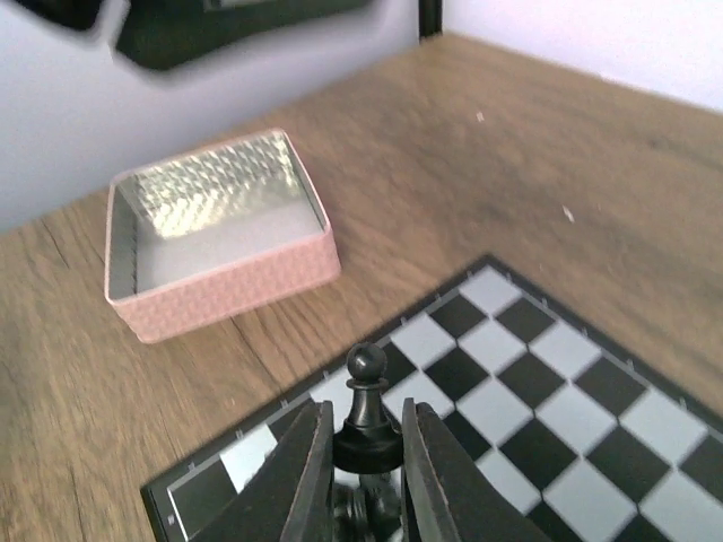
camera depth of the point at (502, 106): 52 cm
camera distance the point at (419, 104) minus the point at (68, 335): 18 cm
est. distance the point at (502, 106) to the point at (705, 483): 42 cm
